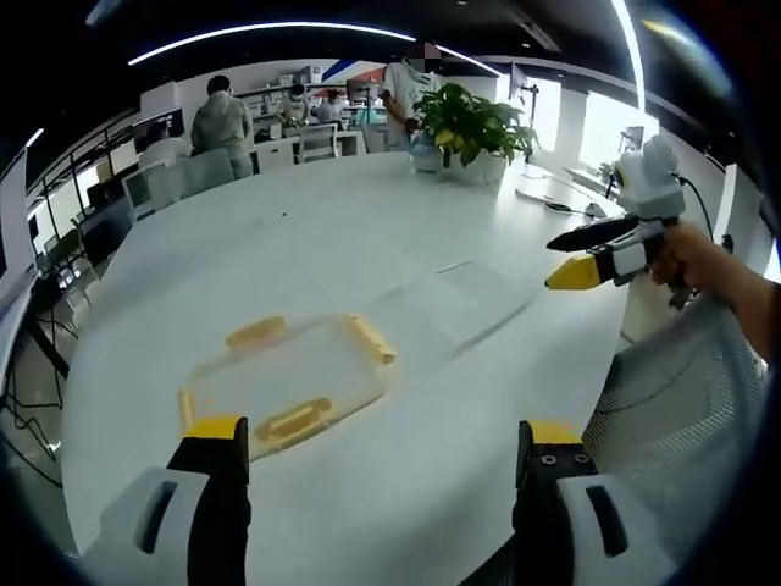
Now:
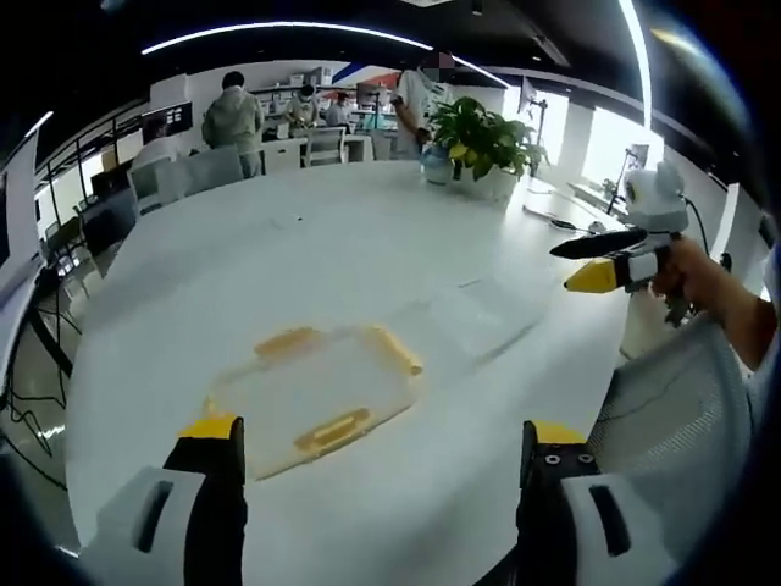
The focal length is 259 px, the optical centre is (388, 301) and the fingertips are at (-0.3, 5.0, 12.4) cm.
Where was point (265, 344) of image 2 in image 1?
[236, 336]
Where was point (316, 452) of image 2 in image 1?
[277, 444]
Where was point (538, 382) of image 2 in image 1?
[530, 368]
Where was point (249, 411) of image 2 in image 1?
[223, 404]
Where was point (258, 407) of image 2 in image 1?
[228, 399]
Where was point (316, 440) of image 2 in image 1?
[273, 431]
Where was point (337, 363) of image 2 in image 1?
[306, 352]
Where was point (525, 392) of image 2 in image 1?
[514, 379]
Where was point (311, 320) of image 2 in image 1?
[288, 311]
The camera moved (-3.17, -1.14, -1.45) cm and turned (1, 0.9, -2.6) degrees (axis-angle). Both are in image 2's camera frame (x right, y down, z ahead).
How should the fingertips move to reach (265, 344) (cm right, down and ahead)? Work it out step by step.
In image 1: (236, 336)
Lens distortion: too large to triangulate
Depth ≈ 22.1 cm
Right of the camera ≈ -11.5 cm
Down from the camera ≈ 4.0 cm
From the fingertips = (right, down, depth) − fingertips = (-11.5, 4.0, 22.1) − (-0.3, 5.0, 12.4) = (-11.2, -1.0, 9.7) cm
If I closed now, would that point be between the fingertips? no
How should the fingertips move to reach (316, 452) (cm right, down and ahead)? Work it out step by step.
In image 1: (277, 444)
Lens distortion: too large to triangulate
Depth ≈ 17.6 cm
Right of the camera ≈ -5.7 cm
Down from the camera ≈ 12.0 cm
From the fingertips = (right, down, depth) − fingertips = (-5.7, 12.0, 17.6) − (-0.3, 5.0, 12.4) = (-5.4, 7.0, 5.2) cm
If I closed now, would that point be between the fingertips? no
